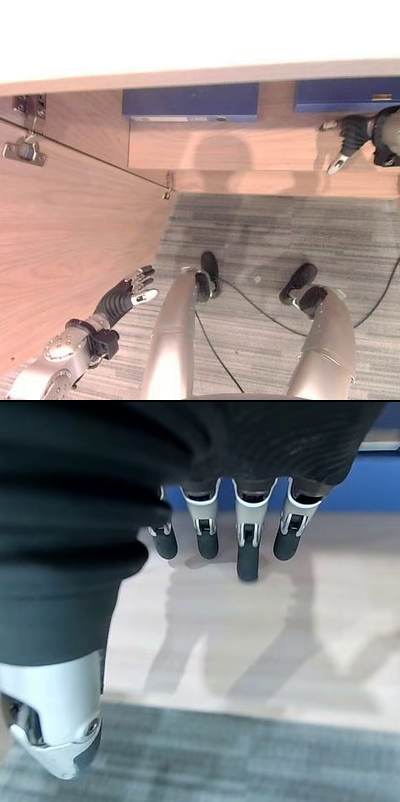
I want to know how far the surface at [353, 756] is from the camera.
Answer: Approximately 13 cm.
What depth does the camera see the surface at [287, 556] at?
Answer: I'd say 17 cm.
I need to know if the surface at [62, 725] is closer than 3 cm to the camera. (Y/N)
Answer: N.
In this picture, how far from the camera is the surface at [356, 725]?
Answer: Its depth is about 13 cm.
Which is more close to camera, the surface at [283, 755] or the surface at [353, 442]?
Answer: The surface at [353, 442], by the look of it.
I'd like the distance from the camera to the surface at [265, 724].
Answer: The surface at [265, 724] sits about 14 cm away.
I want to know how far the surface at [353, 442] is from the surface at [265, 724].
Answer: Close to 13 cm.
